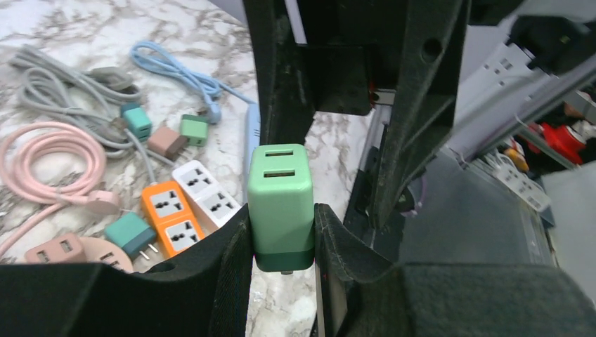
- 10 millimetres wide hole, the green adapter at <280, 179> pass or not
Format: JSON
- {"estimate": false}
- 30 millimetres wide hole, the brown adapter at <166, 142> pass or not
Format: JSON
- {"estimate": false}
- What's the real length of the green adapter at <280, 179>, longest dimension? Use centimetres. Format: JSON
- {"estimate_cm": 5.5}
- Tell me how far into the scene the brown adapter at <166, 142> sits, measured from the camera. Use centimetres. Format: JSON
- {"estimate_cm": 45.5}
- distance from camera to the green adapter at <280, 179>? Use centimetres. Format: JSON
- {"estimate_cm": 11.9}
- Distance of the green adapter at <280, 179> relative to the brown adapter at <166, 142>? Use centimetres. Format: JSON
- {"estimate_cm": 39.0}
